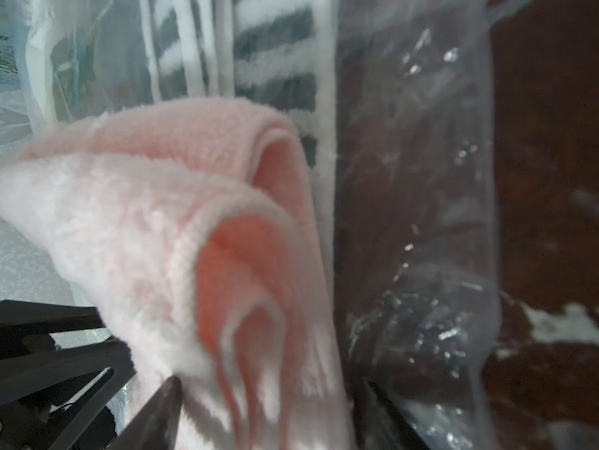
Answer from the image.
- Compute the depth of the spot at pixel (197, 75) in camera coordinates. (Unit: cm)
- 12.6 cm
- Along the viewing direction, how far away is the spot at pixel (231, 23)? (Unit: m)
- 0.106 m
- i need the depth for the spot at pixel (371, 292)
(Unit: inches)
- 3.5 in
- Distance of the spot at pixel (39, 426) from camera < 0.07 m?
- Nope
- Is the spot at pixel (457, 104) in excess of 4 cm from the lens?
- Yep
